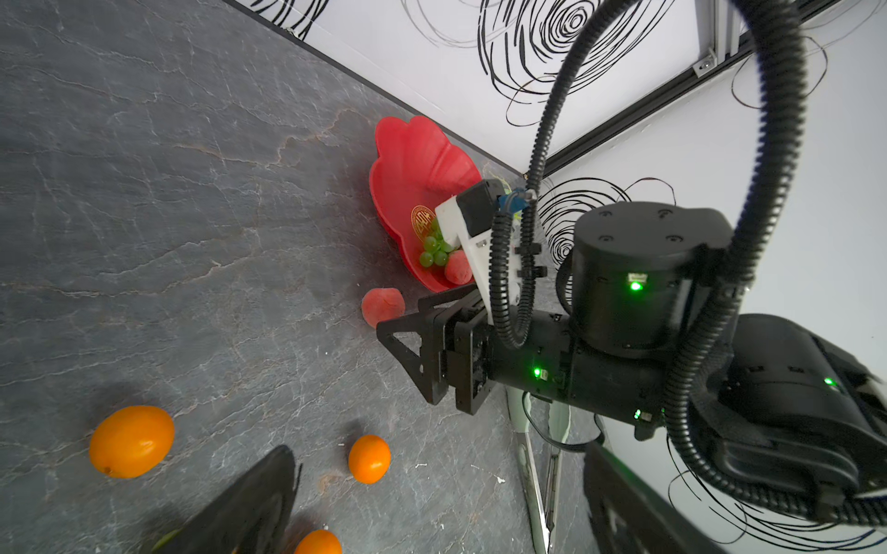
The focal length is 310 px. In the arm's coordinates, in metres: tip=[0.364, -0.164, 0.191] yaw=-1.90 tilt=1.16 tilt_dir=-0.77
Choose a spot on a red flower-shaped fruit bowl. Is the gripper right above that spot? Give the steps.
Red flower-shaped fruit bowl: pixel (423, 170)
Going straight down, the gripper lands at: (242, 465)
Error right in the picture ≈ 0.137 m
Error up in the picture ≈ 0.353 m
Picture right, in the arm's axes = (cos(yaw), sin(yaw)) = (cos(-1.90), sin(-1.90)) = (-0.323, -0.946)
Picture up, in the arm's axes = (-sin(yaw), cos(yaw)) = (0.946, -0.323)
Move = error right * picture right + error up * picture up = 0.137 * (-0.323, -0.946) + 0.353 * (0.946, -0.323) = (0.290, -0.244) m
Goal = tip + move = (0.364, -0.164) + (0.290, -0.244) = (0.654, -0.408) m
Length of the move = sqrt(0.290^2 + (-0.244)^2) = 0.379 m
Lined up (within 0.02 m)? 0.379 >= 0.02, so no
